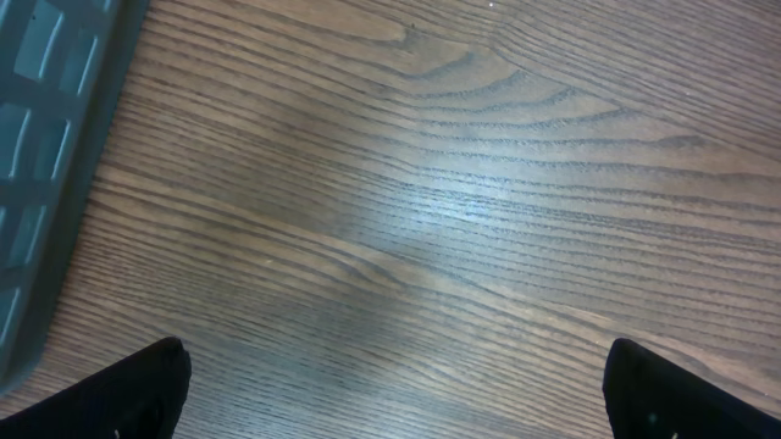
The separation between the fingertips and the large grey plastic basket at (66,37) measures 164 millimetres.
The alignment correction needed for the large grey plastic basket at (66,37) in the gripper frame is 120 millimetres left and 69 millimetres up.
